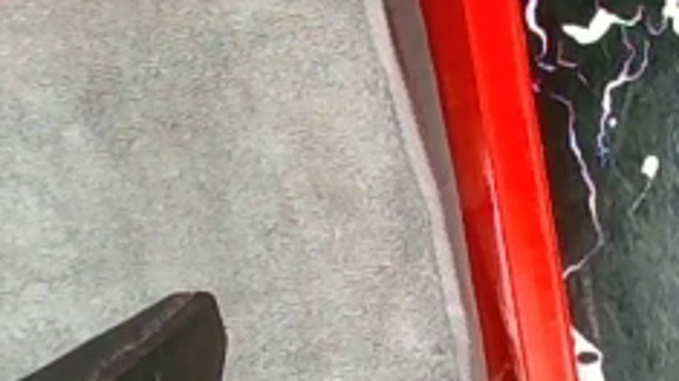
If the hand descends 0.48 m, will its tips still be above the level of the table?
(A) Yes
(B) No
B
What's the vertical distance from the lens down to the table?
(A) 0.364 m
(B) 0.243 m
A
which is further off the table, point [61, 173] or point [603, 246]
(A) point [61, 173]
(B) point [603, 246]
A
